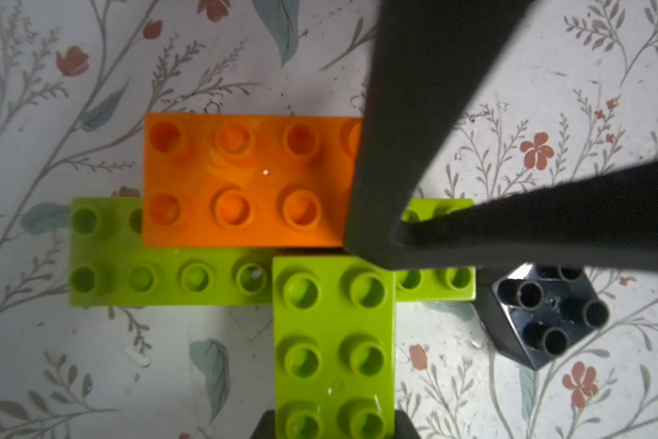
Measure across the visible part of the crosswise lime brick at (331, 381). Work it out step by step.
Real span ≈ 3.0 cm
Endpoints: (275, 382), (394, 381)
Span in pixels = sqrt((394 - 275)^2 + (382 - 381)^2) = 119 px
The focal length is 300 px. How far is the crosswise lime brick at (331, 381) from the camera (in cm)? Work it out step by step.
Distance = focal length * real span / span in pixels = 300 * 3.0 / 119 = 7.6 cm
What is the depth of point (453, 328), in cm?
11.2
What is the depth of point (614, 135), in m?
0.12
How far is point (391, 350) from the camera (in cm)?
7.7
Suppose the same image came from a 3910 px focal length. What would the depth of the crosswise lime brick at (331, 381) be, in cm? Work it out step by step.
Distance = focal length * real span / span in pixels = 3910 * 3.0 / 119 = 98.6 cm
